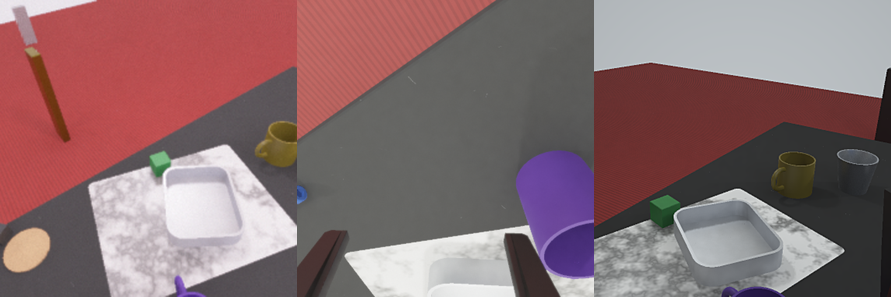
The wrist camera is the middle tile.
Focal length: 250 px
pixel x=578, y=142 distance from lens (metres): 0.24
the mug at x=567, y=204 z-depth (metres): 0.19
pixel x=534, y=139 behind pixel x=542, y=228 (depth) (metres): 0.04
